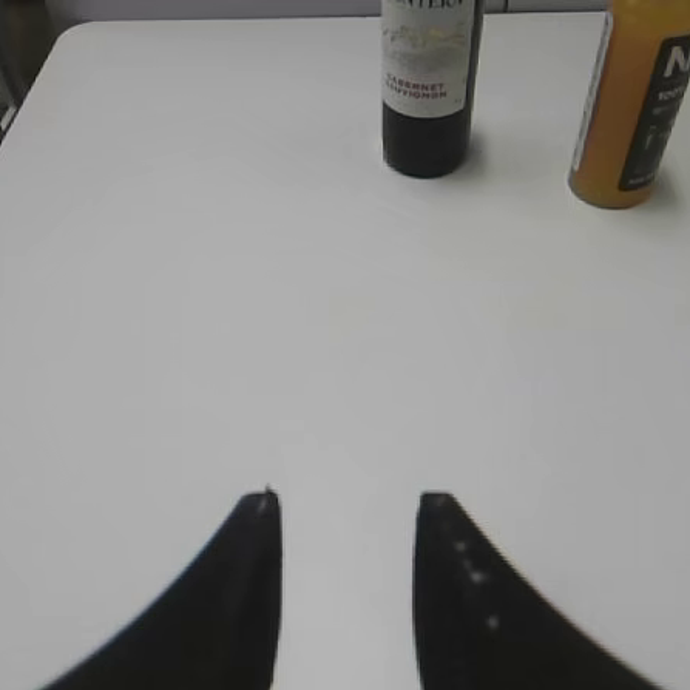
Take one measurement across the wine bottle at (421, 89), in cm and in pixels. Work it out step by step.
Physical size ≈ 5.9 cm
Endpoints: (382, 89), (473, 89)
Apparent size = 473 − 382 = 91 px
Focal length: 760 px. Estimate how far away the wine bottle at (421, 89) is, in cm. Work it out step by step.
Distance from the camera = focal length × physical size ÷ apparent size = 760 × 5.9 ÷ 91 = 49.3 cm
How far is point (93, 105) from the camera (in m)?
0.632
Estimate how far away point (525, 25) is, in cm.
65.1
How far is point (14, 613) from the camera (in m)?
0.357
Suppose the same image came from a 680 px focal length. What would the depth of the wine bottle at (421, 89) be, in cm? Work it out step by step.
Distance from the camera = focal length × physical size ÷ apparent size = 680 × 5.9 ÷ 91 = 44.1 cm
